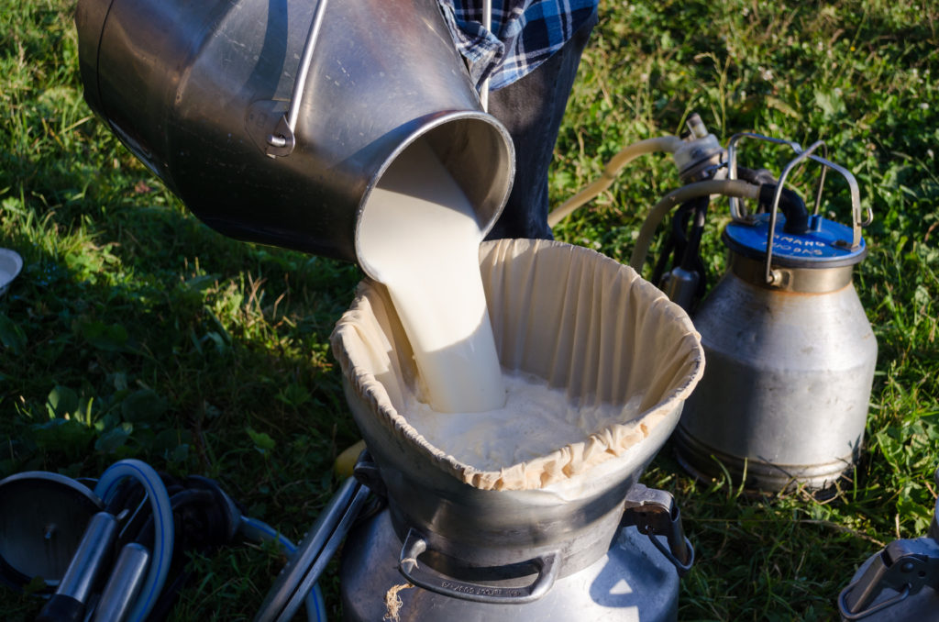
A straight line from the dark trousers at 535,134 to the clear plastic hose at 613,172 would be 0.19 m long.
The milk can lid at 792,245 has a depth from the camera of 1.46 m.
The estimated distance from the milk can lid at 792,245 to the fabric strainer cloth at 543,341 is 0.32 m.
Measured from the camera, pixel 857,386 is 1.49 m away.
